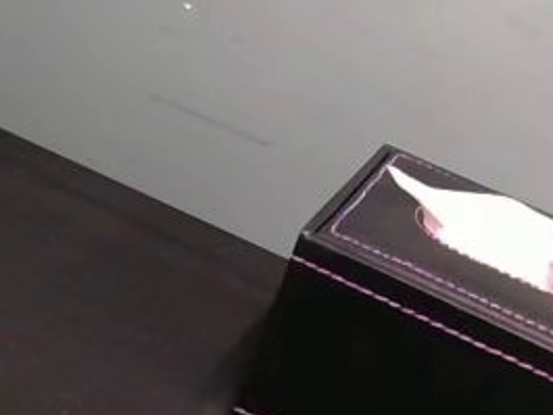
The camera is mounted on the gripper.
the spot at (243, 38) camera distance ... 71.1 centimetres
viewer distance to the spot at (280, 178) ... 74.1 centimetres
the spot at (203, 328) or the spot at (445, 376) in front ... the spot at (445, 376)
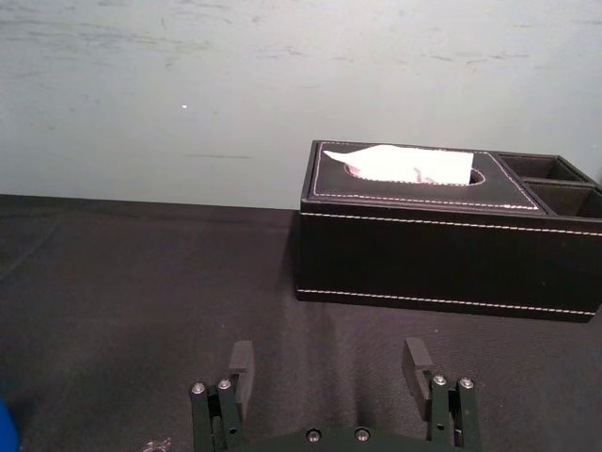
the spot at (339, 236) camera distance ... 27.3 centimetres
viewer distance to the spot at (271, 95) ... 61.7 centimetres
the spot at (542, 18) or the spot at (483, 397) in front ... the spot at (483, 397)
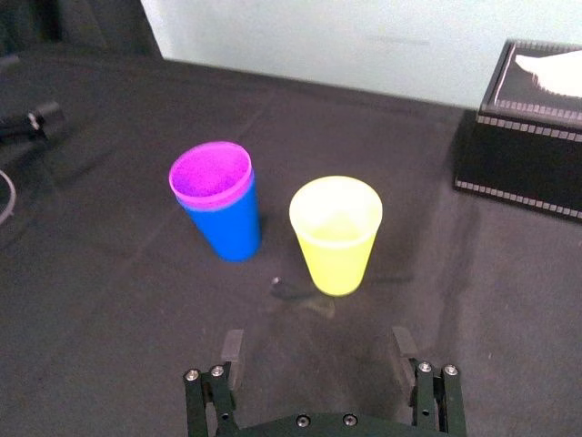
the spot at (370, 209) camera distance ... 25.5 centimetres
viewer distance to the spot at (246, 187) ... 27.1 centimetres
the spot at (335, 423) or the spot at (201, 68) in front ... the spot at (335, 423)
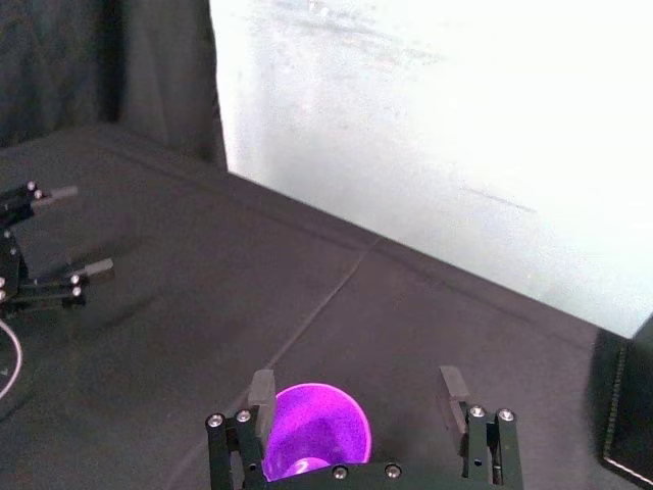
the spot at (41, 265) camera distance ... 44.0 centimetres
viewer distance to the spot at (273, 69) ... 80.1 centimetres
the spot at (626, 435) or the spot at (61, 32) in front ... the spot at (626, 435)
